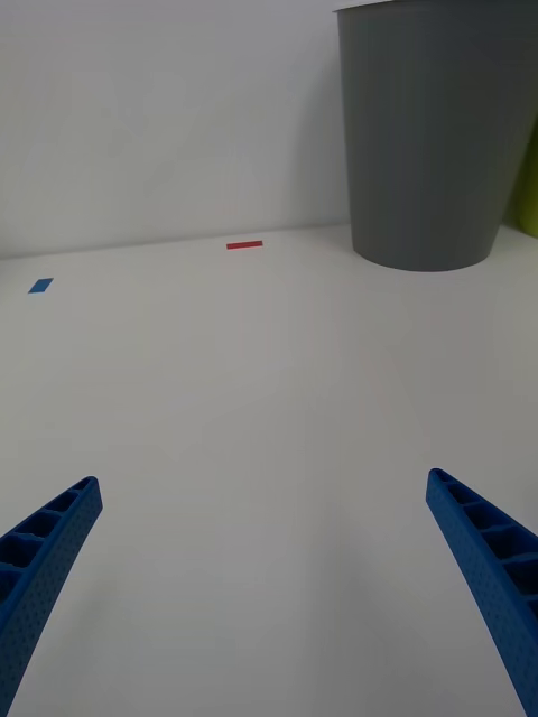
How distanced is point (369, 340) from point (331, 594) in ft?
0.70

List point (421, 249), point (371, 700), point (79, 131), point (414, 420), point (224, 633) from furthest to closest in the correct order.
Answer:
point (79, 131) > point (421, 249) > point (414, 420) > point (224, 633) > point (371, 700)

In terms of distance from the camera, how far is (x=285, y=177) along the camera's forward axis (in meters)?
0.56

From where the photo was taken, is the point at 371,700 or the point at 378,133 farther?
the point at 378,133

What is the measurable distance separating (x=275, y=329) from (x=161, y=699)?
27.5cm

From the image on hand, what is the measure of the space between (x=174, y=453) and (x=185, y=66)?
0.43 metres

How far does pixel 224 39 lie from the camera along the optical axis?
0.47m

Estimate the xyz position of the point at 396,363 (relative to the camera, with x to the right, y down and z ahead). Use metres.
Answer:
(0.098, 0.002, 0.336)

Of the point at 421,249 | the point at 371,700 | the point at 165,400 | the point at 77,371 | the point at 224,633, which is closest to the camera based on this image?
the point at 371,700

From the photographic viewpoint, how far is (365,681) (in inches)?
6.73

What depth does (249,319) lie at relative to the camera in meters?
0.41

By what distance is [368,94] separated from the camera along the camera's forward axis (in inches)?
15.29

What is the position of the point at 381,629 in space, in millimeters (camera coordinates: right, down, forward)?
(49, 114, 186)

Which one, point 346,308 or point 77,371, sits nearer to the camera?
point 77,371

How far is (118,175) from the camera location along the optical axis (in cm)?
54.3

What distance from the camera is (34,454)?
28.8 centimetres

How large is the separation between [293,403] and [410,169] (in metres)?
0.25

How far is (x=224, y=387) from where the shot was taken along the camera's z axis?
32.9 centimetres

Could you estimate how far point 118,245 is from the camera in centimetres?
59.6

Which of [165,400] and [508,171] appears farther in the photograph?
[508,171]

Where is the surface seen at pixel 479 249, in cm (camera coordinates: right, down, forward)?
(22.0, -11.6, 45.5)

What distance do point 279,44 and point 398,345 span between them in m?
0.37

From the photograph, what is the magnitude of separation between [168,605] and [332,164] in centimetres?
52.0
